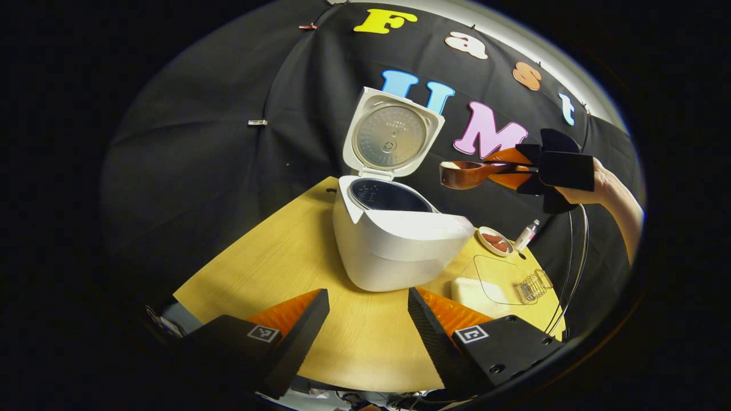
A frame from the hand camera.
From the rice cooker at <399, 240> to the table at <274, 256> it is 10.6 inches.
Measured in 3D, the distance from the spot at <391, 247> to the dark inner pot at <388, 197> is 11.5 inches.
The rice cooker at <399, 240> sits 9.0 inches from the camera.
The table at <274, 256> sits 13.4 inches from the camera.
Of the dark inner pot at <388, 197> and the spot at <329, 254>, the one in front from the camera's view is the spot at <329, 254>.
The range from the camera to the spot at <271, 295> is 10.0 inches.
